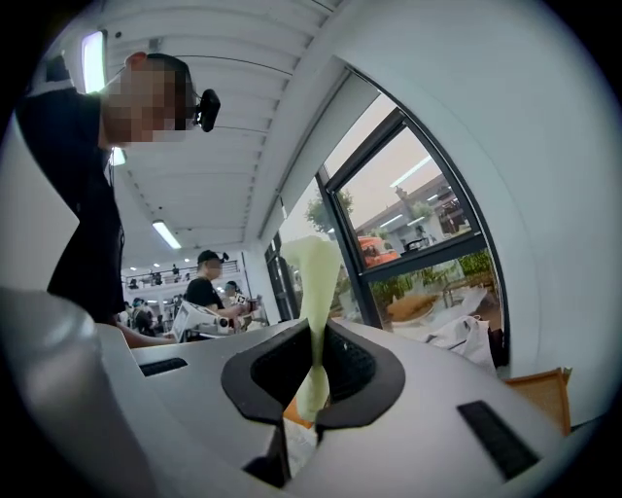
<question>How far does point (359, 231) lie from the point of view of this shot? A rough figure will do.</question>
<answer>44 inches.</answer>
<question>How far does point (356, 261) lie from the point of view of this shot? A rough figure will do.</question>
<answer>45 inches.</answer>
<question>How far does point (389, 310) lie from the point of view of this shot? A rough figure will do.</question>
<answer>43 inches.</answer>
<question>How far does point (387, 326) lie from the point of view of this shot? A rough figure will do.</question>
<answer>43 inches.</answer>
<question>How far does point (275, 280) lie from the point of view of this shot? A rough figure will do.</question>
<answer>123 inches.</answer>
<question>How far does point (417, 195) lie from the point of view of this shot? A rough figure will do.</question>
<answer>28 inches.</answer>
